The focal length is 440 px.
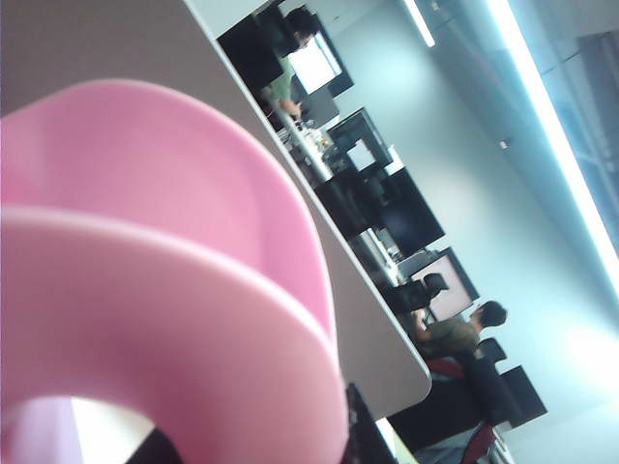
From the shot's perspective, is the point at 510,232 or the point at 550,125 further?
the point at 510,232

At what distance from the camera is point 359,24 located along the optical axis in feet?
14.704

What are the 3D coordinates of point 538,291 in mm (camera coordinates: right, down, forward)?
(2125, 580, 4210)

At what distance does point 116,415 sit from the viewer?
0.566 m

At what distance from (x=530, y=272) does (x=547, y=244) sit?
31.9cm

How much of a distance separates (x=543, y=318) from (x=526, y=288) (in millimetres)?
318

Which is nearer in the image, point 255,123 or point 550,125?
point 255,123

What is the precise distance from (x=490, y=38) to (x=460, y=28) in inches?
13.58

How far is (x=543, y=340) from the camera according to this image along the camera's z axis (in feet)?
13.734

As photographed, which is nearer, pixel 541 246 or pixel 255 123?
pixel 255 123

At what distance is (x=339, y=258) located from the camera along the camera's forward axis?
1.794 feet

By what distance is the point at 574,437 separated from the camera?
13.563 feet

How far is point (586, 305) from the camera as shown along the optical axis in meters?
4.196

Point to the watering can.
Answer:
(165, 320)

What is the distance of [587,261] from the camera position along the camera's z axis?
4202mm

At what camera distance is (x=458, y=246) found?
4275 millimetres

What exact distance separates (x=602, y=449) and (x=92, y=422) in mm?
4975

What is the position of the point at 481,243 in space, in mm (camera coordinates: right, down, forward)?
(1607, 121, 4265)
